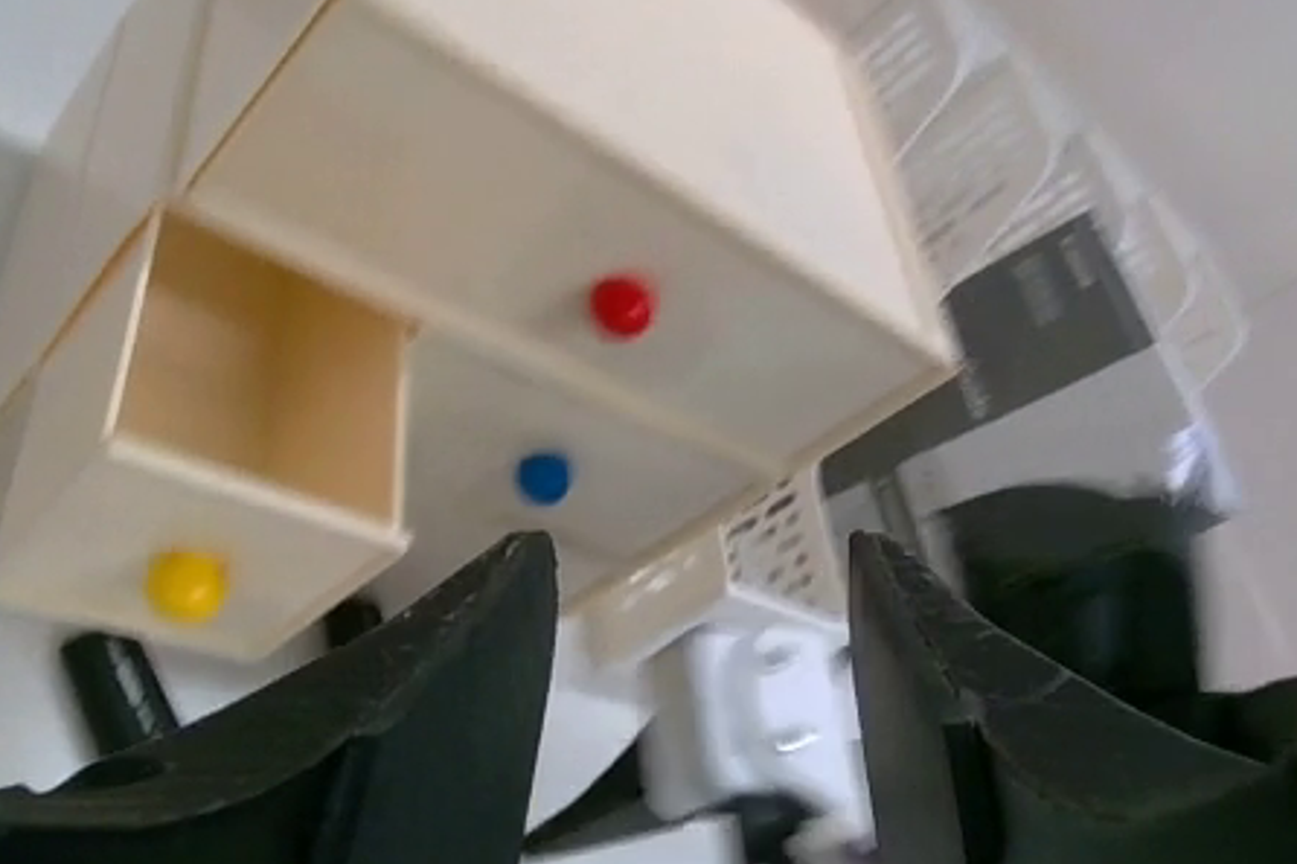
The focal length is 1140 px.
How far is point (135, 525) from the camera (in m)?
0.259
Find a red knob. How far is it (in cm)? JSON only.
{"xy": [623, 304], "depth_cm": 32.2}
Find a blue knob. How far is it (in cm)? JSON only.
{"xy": [545, 472], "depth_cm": 38.5}
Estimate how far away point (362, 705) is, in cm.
8.8
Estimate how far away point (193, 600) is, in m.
0.271
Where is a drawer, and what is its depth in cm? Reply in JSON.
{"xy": [216, 426], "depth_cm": 34.6}
